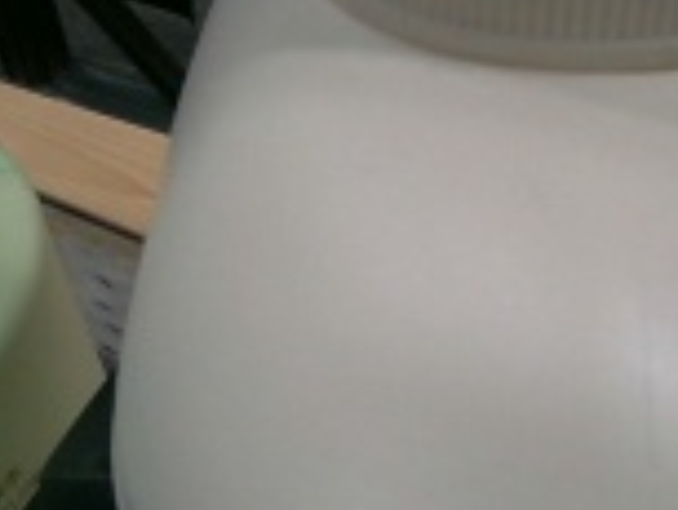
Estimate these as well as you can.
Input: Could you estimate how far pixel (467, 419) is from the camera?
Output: About 6 cm.
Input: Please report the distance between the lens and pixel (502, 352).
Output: About 6 cm.
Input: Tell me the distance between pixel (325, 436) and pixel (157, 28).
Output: About 161 cm.
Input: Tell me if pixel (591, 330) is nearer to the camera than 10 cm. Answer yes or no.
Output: Yes.
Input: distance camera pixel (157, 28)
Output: About 160 cm.
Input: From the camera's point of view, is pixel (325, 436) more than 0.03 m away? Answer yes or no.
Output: Yes.
